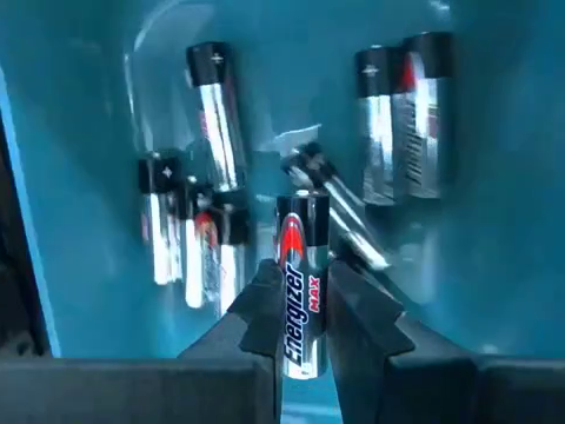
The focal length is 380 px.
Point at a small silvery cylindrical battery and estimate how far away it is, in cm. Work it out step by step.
Pixel: (384, 183)
Edge pixels: (376, 46), (385, 205)
Span in pixels = √((385 - 376)² + (205 - 46)²) = 159 px
Physical span ≈ 4.9 cm
Distance = focal length × physical span / span in pixels = 380 × 4.9 / 159 = 11.7 cm
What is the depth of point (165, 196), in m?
0.139
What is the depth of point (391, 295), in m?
0.142
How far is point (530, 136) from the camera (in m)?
0.120
